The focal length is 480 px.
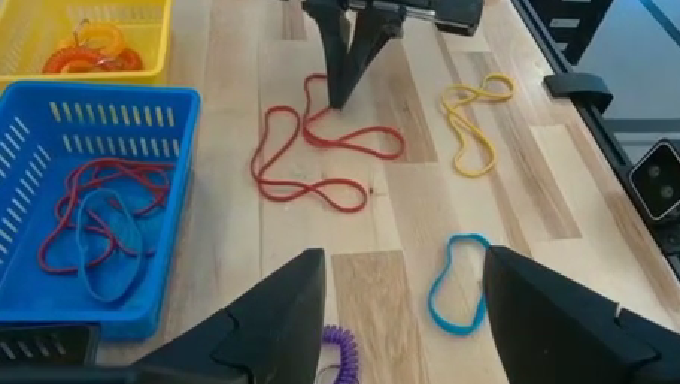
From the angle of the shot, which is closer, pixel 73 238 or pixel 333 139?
pixel 73 238

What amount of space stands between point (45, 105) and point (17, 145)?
0.03m

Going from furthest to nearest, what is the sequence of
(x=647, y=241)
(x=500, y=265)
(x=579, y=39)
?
(x=579, y=39) > (x=647, y=241) > (x=500, y=265)

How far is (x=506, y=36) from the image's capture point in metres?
0.48

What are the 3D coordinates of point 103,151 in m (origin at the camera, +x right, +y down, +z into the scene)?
(-0.159, -0.027, 0.334)

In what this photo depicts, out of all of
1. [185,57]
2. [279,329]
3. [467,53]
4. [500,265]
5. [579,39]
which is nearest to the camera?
[279,329]

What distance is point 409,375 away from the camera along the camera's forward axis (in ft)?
0.86

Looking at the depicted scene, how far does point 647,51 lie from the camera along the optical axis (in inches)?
77.82

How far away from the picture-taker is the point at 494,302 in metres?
0.10

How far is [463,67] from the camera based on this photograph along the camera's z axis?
43.7cm

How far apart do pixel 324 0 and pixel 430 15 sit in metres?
0.08

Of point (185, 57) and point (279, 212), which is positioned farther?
point (185, 57)

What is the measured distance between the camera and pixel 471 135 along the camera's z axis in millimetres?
384

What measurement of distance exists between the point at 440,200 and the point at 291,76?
169 mm

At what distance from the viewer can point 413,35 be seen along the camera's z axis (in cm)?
46.4

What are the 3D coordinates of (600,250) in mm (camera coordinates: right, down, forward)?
(179, 40, 322)

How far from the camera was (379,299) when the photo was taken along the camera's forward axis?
290mm

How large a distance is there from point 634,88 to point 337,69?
1.88 meters

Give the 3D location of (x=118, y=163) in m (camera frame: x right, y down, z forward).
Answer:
(-0.147, -0.019, 0.330)

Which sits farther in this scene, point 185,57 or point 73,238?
point 185,57

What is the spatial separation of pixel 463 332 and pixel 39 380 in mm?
268

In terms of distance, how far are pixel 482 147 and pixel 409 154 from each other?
0.201 feet

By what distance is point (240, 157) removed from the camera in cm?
35.2
